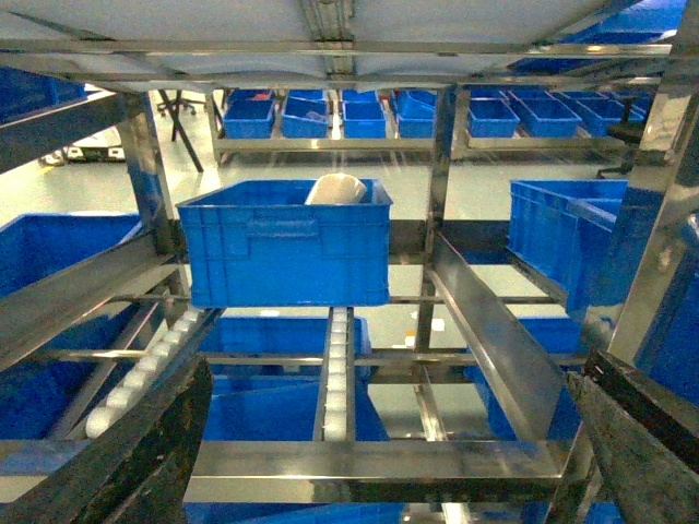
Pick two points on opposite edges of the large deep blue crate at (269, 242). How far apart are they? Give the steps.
Physical span ≈ 29.7 cm
Opposite edges: (188, 244), (387, 241)
Apparent span = √((387 − 188)² + (244 − 241)²) = 199 px
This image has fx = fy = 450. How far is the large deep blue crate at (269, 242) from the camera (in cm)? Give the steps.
Distance = focal length × physical span ÷ apparent span = 450 × 29.7 ÷ 199 = 67.2 cm
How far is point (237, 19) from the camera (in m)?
0.356
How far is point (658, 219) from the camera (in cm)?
26.8
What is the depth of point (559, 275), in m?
0.789
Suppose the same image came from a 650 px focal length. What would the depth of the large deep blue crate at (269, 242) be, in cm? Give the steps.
Distance = focal length × physical span ÷ apparent span = 650 × 29.7 ÷ 199 = 97.0 cm
